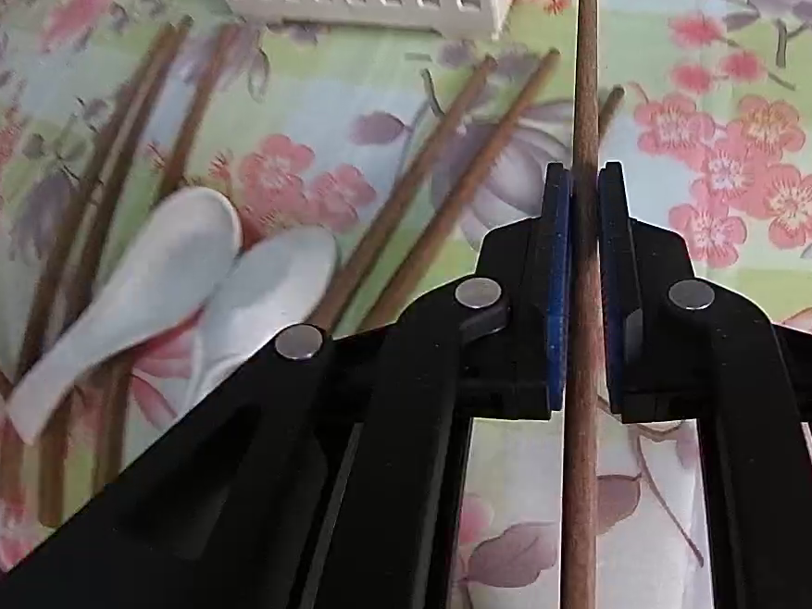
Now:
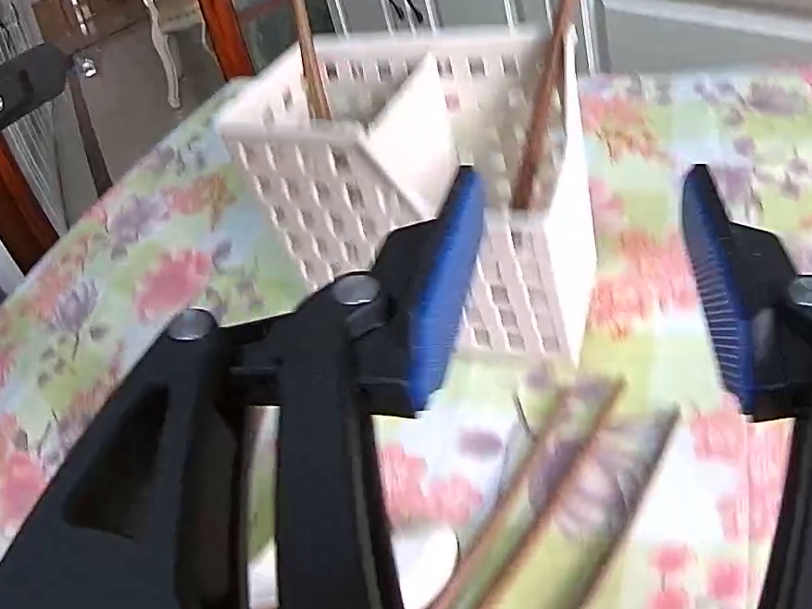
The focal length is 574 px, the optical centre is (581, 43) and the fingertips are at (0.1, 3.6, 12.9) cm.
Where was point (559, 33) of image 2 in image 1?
out of view
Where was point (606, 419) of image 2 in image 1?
[531, 96]
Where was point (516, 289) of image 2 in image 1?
out of view
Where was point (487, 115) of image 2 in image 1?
out of view
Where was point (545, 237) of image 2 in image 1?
out of view
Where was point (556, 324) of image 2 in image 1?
out of view
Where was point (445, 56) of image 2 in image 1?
out of view
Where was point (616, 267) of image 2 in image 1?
out of view
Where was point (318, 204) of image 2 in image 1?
out of view
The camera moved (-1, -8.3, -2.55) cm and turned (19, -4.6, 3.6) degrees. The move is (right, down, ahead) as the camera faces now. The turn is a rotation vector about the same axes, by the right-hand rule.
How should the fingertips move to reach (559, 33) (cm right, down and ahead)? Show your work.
Same point in image 1: out of view, so can't triangulate
Depth by eye: about 24.8 cm
Right of the camera = (x - centre x) * depth / focal length = (559 - 581) * 24.8 / 574 = -1.0 cm
Down from the camera = (y - centre y) * depth / focal length = (33 - 43) * 24.8 / 574 = -0.4 cm
From the fingertips = (right, down, depth) - fingertips = (-1.0, -0.4, 24.8) - (0.1, 3.6, 12.9) = (-1.1, -4.0, 11.9) cm
Between the fingers? no
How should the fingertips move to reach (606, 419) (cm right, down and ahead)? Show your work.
Same point in image 1: (531, 96)
Lens distortion: too large to triangulate
Depth by eye: about 22.2 cm
Right of the camera: about 1.2 cm
Down from the camera: about 17.3 cm
From the fingertips = (right, down, depth) - fingertips = (1.2, 17.3, 22.2) - (0.1, 3.6, 12.9) = (1.1, 13.7, 9.3) cm
Between the fingers? no
